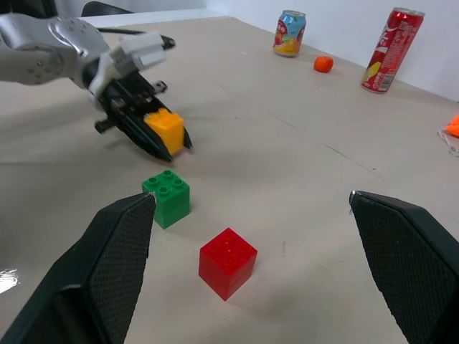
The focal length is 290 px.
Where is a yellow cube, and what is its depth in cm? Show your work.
Pixel: (166, 123)
Opposite edges: (157, 112), (183, 144)
Span in pixels = sqrt((183 - 157)^2 + (144 - 112)^2) = 41 px
Physical span ≈ 4.5 cm
Depth = focal length * physical span / span in pixels = 290 * 4.5 / 41 = 31.8 cm
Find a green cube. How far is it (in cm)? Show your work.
Pixel: (171, 190)
Opposite edges: (158, 174), (179, 219)
Span in pixels = sqrt((179 - 158)^2 + (219 - 174)^2) = 50 px
Physical span ≈ 4.5 cm
Depth = focal length * physical span / span in pixels = 290 * 4.5 / 50 = 26.1 cm
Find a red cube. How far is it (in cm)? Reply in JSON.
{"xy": [226, 258], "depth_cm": 19.6}
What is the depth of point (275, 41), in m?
0.656
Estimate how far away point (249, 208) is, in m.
0.281
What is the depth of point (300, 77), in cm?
56.9
